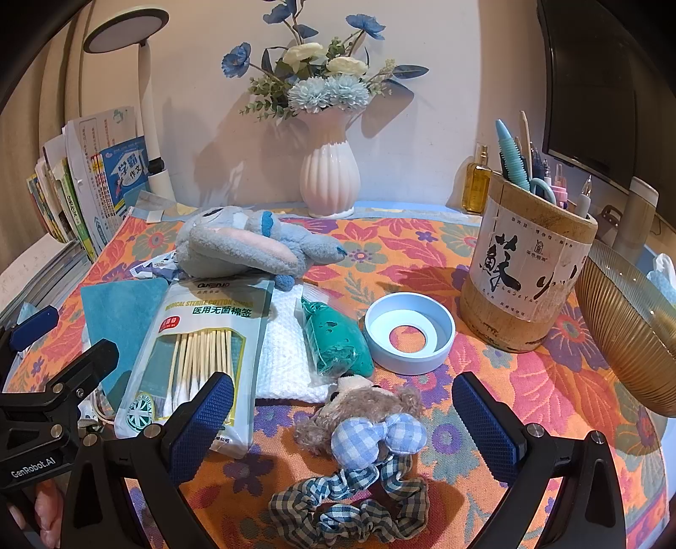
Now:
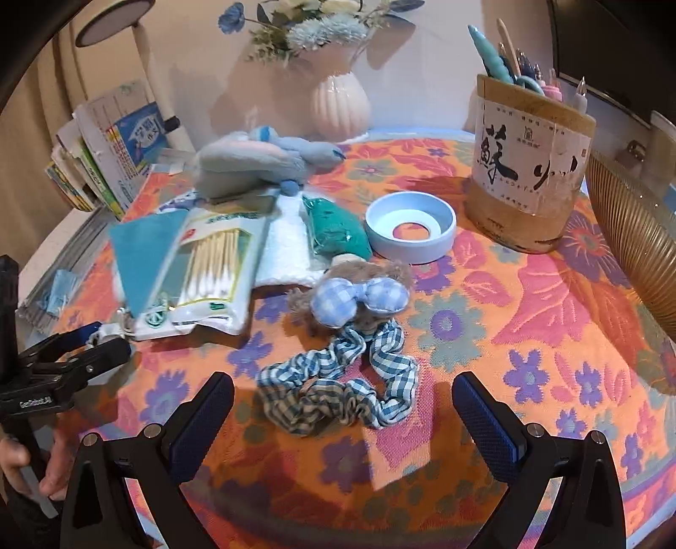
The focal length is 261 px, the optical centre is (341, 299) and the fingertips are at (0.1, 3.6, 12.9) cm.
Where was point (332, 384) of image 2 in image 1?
[348, 511]
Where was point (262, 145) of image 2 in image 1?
[266, 241]
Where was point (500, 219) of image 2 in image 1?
[495, 325]
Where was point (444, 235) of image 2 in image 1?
[445, 348]
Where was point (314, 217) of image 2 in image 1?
[317, 327]
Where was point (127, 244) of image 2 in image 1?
[100, 314]
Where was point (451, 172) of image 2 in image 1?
[441, 261]
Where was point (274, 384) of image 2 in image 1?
[289, 513]
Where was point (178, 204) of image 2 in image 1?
[156, 270]
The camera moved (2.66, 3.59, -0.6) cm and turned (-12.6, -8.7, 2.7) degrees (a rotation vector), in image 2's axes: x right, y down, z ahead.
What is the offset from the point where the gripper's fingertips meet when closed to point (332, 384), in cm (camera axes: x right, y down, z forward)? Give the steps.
In image 1: (348, 511)
Lens distortion: large, but it has little effect on this depth
Without the rotation = (348, 511) rotated by (12.6, 8.7, -2.7) degrees = (392, 430)
Shift in x = 392 - 332 = 60 px
Pixels from centre = 392 - 341 = 51 px
Depth = (focal length * move right - pixels from centre * move ahead) / shift = (261 * 2.66 - 51 * (-0.6)) / 60 = (694.26 - (-30.6)) / 60 = 724.86 / 60 = 12.1 cm
Right of the camera ~ -0.4 cm
Down from the camera ~ 4.1 cm
Offset = (right, down, depth) - fingertips = (-0.4, 4.1, 12.1) - (0.1, 3.6, 12.9) = (-0.5, 0.5, -0.8) cm
Between the fingers? yes
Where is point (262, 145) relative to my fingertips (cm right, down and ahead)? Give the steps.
In image 1: (266, 241)
Lens distortion: too large to triangulate
Depth by eye ~ 12.9 cm
Right of the camera ~ -4.6 cm
Down from the camera ~ -9.1 cm
Offset = (right, down, depth) - fingertips = (-4.6, -9.1, 12.9) - (0.1, 3.6, 12.9) = (-4.7, -12.7, 0.0) cm
Between the fingers? no
